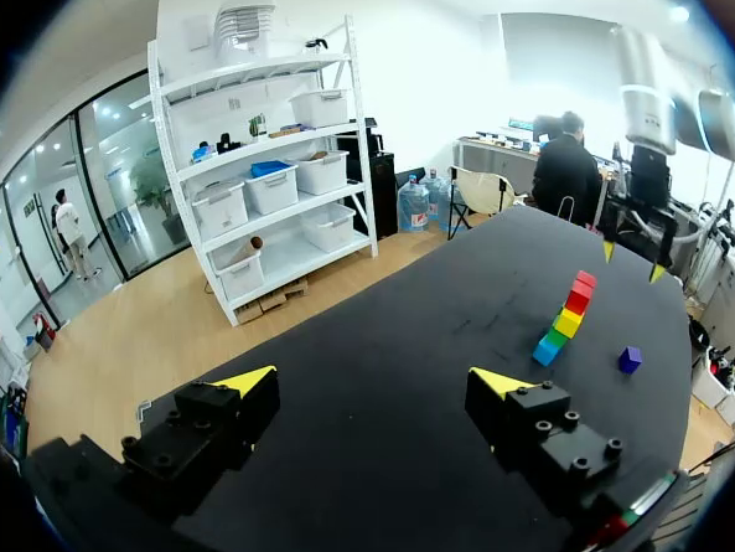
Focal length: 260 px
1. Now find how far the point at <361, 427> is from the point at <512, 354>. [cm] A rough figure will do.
24 cm
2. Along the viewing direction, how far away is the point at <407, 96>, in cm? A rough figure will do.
198 cm
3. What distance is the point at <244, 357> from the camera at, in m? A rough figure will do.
0.37 m
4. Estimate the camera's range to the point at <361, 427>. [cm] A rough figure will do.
27 cm
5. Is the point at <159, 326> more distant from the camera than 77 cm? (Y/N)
Y
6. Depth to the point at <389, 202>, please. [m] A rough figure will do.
1.96 m
